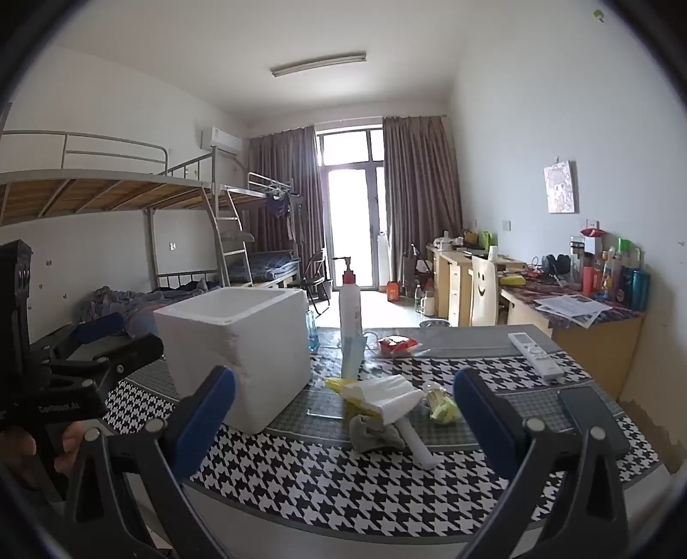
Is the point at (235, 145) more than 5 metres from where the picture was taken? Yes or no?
no

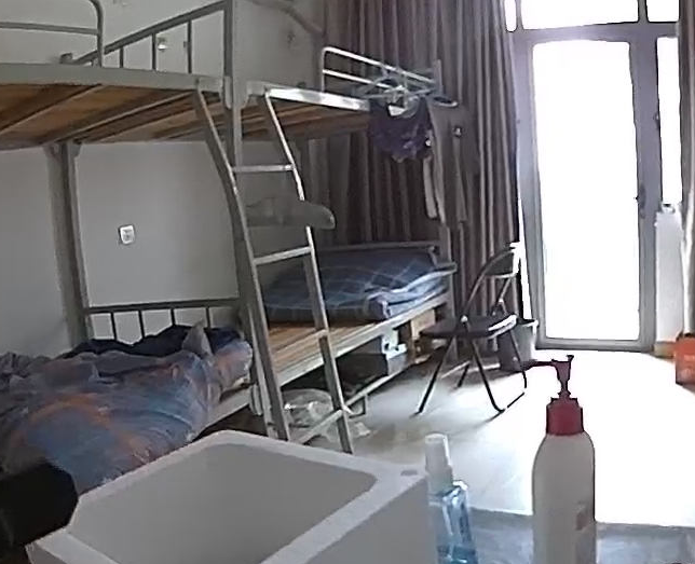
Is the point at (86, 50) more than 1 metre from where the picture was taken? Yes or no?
yes

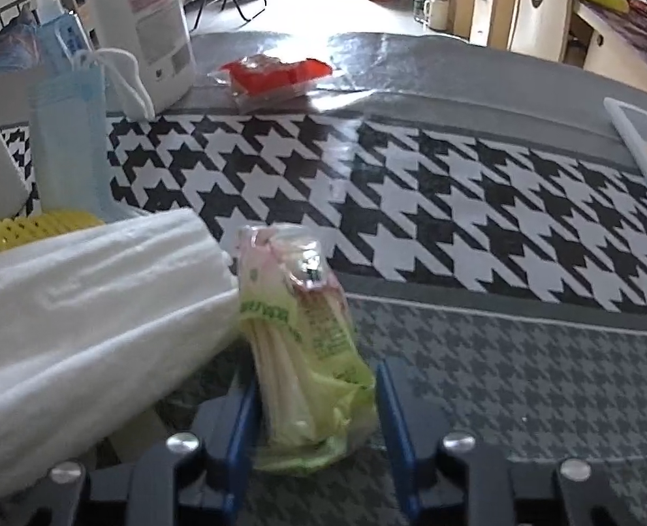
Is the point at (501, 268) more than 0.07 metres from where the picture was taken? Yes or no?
yes

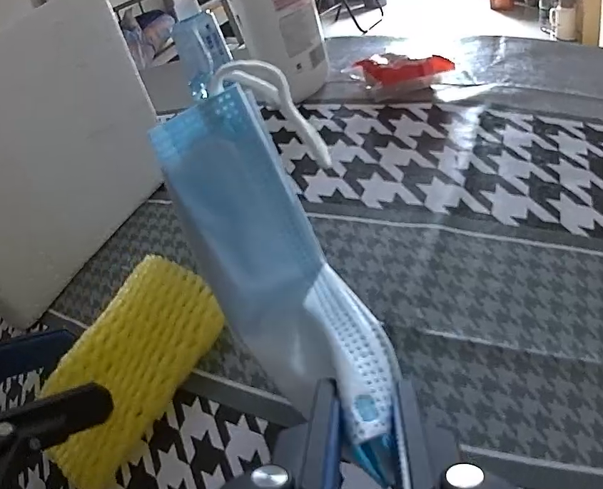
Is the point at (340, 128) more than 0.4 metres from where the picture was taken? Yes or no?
no

